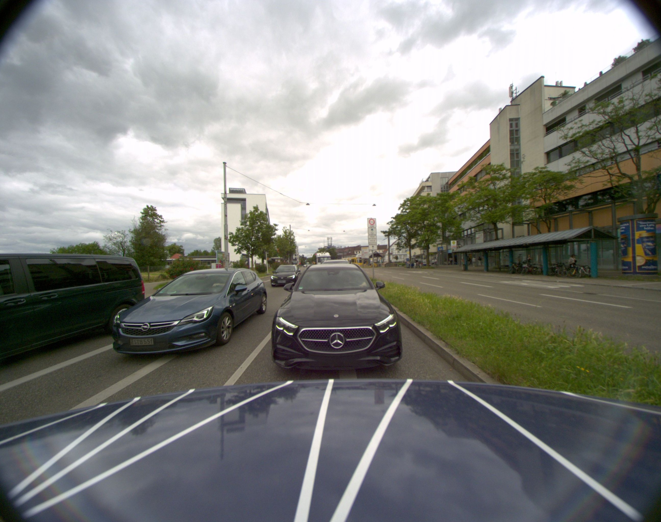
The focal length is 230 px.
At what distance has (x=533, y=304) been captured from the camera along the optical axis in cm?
894

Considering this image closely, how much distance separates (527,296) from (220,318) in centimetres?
1337

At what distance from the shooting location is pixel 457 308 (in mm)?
5543

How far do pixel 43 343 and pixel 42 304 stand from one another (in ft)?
2.14

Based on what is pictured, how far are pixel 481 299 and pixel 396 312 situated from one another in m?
5.75

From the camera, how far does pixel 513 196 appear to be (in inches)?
1129

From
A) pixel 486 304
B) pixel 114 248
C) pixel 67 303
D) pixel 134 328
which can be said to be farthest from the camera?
pixel 114 248

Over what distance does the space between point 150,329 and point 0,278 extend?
2.53 metres

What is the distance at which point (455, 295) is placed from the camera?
1108cm

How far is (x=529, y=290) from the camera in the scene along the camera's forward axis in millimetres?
13262

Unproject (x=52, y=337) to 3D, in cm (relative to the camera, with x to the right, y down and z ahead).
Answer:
(-492, 130, 409)

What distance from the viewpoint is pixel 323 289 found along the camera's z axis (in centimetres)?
560

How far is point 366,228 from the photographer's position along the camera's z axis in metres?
14.3

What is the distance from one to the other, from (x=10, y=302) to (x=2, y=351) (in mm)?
726

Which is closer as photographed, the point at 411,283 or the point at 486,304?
the point at 486,304

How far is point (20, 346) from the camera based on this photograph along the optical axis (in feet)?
12.0

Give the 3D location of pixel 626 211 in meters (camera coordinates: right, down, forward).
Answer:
(27.64, -4.88, 21.78)

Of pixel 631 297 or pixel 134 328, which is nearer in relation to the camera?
pixel 134 328

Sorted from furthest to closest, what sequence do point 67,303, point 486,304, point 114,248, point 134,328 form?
1. point 114,248
2. point 486,304
3. point 67,303
4. point 134,328

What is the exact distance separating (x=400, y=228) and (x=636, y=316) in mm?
36926

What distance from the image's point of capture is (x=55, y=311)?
13.6 feet

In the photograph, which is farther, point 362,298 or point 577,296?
point 577,296

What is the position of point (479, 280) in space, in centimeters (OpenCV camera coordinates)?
(1251, 142, 1963)
